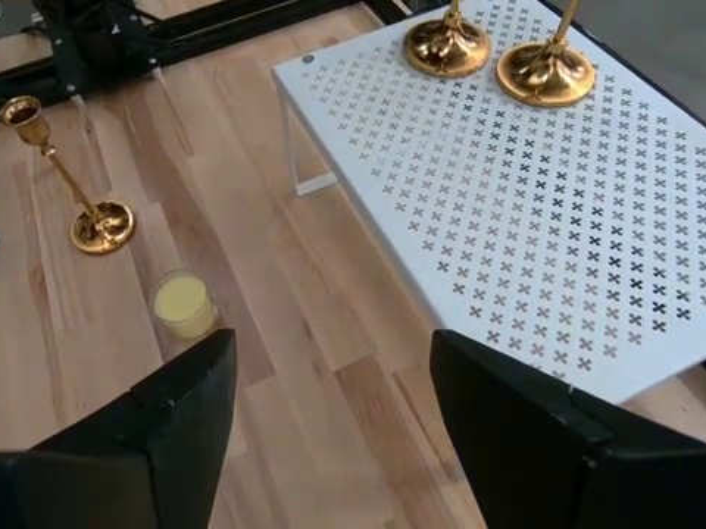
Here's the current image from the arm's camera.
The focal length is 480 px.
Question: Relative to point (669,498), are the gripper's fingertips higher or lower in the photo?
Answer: In the photo, the gripper's fingertips appear higher than point (669,498).

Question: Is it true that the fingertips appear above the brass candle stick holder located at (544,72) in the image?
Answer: No.

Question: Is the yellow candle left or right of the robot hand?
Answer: It's left for the yellow candle.

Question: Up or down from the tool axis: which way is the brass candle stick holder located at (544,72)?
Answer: Move the gripper up.

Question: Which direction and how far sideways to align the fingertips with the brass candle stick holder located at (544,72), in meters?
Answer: 0.166 metres right or so.

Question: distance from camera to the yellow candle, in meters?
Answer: Its depth is about 0.403 metres.

